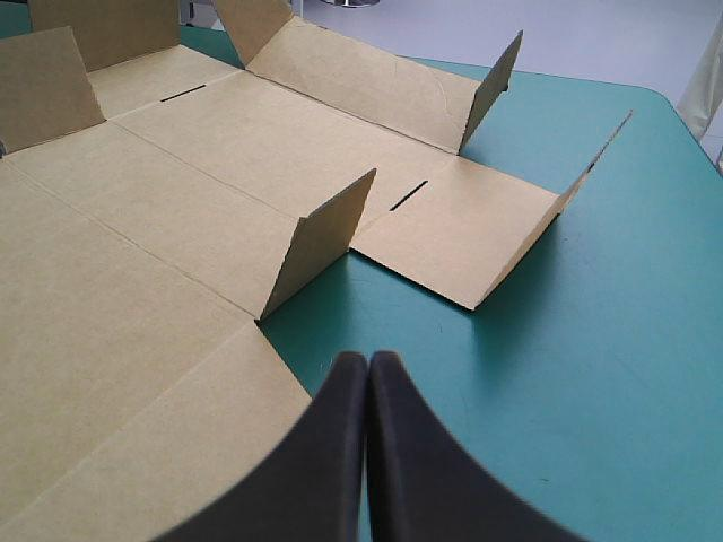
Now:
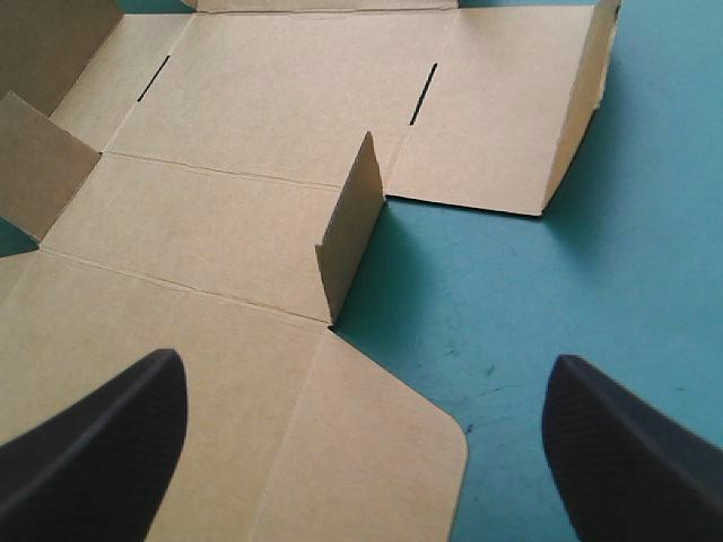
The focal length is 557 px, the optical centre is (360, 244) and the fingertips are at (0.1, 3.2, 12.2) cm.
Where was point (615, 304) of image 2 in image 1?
[510, 396]
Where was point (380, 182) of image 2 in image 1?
[352, 232]
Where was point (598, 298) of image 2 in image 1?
[498, 387]
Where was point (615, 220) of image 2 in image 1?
[530, 338]
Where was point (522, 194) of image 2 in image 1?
[463, 291]
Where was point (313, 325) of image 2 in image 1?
[240, 314]
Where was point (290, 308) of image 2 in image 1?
[225, 294]
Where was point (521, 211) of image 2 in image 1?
[458, 302]
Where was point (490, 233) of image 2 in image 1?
[426, 308]
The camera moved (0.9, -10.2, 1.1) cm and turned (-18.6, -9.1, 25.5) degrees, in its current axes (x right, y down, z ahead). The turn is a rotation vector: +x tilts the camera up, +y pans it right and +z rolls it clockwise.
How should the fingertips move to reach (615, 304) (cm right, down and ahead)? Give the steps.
In image 1: (510, 396)
Lens distortion: small
Corrected for the turn = (510, 396) rotated by (18.6, 9.1, -25.5) degrees = (619, 118)
Parallax in y = 118 - 304 = -186 px
Pixels from centre = 118 - 244 = -126 px
Depth = (focal length * move down - pixels from centre * move ahead) / parallax = (557 * (-10.2) - (-126) * 1.1) / (-186) = (-5681.4 - (-138.6)) / (-186) = -5542.8 / (-186) = 29.8 cm
Right of the camera = (x - centre x) * depth / focal length = (615 - 360) * 29.8 / 557 = 13.6 cm
Down from the camera = (y - centre y) * depth / focal length = (304 - 244) * 29.8 / 557 = 3.2 cm
From the fingertips = (right, down, depth) - fingertips = (13.6, 3.2, 29.8) - (0.1, 3.2, 12.2) = (13.5, 0.0, 17.6) cm
Between the fingers? no
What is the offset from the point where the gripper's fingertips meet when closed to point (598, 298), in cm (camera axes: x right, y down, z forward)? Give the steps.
In image 1: (498, 387)
Lens distortion: small
Corrected for the turn = (498, 387) rotated by (18.6, 9.1, -25.5) degrees = (603, 115)
Parallax in y = 115 - 298 = -183 px
Pixels from centre = 115 - 244 = -129 px
Depth = (focal length * move down - pixels from centre * move ahead) / parallax = (557 * (-10.2) - (-129) * 1.1) / (-183) = (-5681.4 - (-141.9)) / (-183) = -5539.5 / (-183) = 30.3 cm
Right of the camera ≈ 12.8 cm
Down from the camera ≈ 2.9 cm
From the fingertips = (right, down, depth) - fingertips = (12.8, 2.9, 30.3) - (0.1, 3.2, 12.2) = (12.7, -0.3, 18.1) cm
Between the fingers? no
